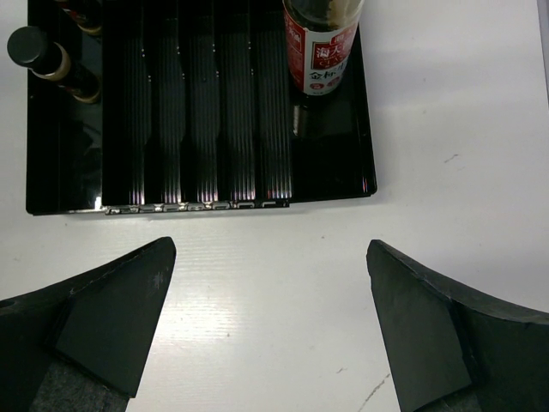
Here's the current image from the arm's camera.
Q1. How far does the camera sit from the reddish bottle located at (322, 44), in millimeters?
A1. 279 millimeters.

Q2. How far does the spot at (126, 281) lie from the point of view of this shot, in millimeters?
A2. 106 millimeters.

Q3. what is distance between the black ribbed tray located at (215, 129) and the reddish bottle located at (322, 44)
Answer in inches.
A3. 7.1 inches.

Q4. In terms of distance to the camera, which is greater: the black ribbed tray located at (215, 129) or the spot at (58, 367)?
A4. The black ribbed tray located at (215, 129).

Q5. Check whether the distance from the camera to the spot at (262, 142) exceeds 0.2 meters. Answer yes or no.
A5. Yes.

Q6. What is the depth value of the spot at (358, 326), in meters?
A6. 0.398 meters.

